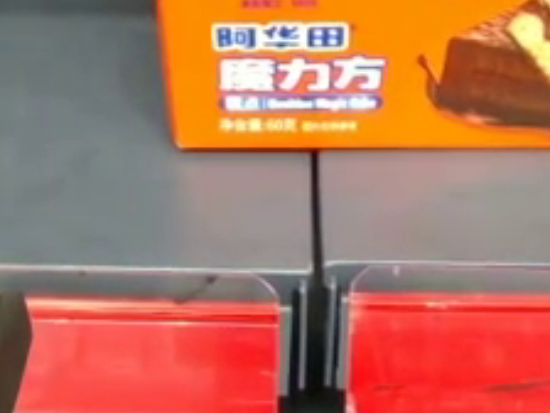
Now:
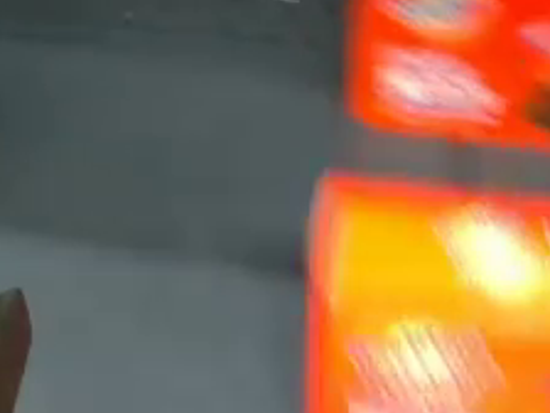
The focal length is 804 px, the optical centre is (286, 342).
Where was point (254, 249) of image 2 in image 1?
out of view
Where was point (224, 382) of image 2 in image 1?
[40, 95]
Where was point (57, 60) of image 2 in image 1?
out of view
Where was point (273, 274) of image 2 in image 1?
[86, 8]
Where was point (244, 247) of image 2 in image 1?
out of view
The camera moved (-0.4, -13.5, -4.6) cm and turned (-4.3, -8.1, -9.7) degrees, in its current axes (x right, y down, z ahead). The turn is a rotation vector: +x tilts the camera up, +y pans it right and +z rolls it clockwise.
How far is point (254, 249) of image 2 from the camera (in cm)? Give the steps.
Same point in image 1: out of view, so can't triangulate
Estimated depth: about 36.9 cm
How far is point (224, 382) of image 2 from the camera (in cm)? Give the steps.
Same point in image 1: (40, 95)
Lens distortion: small
With the camera's turn undone = (40, 95) rotated by (4.3, 8.1, 9.7) degrees = (204, 7)
Parallax in y = 7 - 382 = -375 px
Pixels from centre = 7 - 342 = -335 px
Depth = (focal length * move down - pixels from centre * move ahead) / parallax = (804 * (-13.5) - (-335) * (-4.6)) / (-375) = (-10854 - 1541) / (-375) = -12395 / (-375) = 33.1 cm
